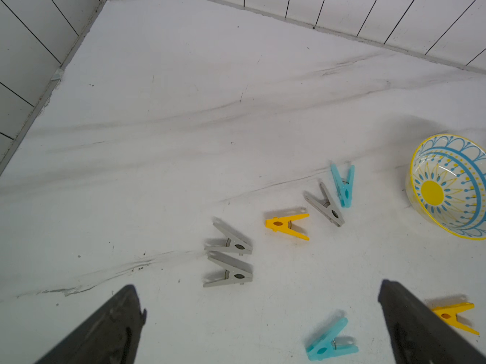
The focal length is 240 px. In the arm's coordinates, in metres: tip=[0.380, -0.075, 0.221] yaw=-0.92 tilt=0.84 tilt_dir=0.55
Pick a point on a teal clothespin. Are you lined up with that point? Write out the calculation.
Teal clothespin: at (332, 340)
Where the gripper would land if it went straight down: (234, 267)
Gap right in the image ≈ 0.107 m
Gap up in the image ≈ -0.070 m
Image right, in the arm's axes = (cos(yaw), sin(yaw)) = (cos(-0.92), sin(-0.92)) = (0.606, -0.796)
Image up, in the arm's axes = (-sin(yaw), cos(yaw)) = (0.796, 0.606)
Move = gap right * image right + gap up * image up = 0.107 * (0.606, -0.796) + (-0.070) * (0.796, 0.606) = (0.009, -0.128) m
Goal = tip + move = (0.380, -0.075) + (0.009, -0.128) = (0.389, -0.203) m
Distance to move = sqrt(0.009^2 + (-0.128)^2) = 0.128 m
Lined up (within 0.02 m)? 0.128 >= 0.02, so no
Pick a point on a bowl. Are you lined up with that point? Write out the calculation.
Bowl: at (460, 186)
Where the gripper would land if it went straight down: (234, 267)
Gap right in the image ≈ 0.299 m
Gap up in the image ≈ 0.091 m
Image right, in the arm's axes = (cos(yaw), sin(yaw)) = (cos(-0.92), sin(-0.92)) = (0.606, -0.796)
Image up, in the arm's axes = (-sin(yaw), cos(yaw)) = (0.796, 0.606)
Move = gap right * image right + gap up * image up = 0.299 * (0.606, -0.796) + 0.091 * (0.796, 0.606) = (0.254, -0.183) m
Goal = tip + move = (0.380, -0.075) + (0.254, -0.183) = (0.634, -0.258) m
Distance to move = sqrt(0.254^2 + (-0.183)^2) = 0.313 m
Lined up (within 0.02 m)? 0.313 >= 0.02, so no
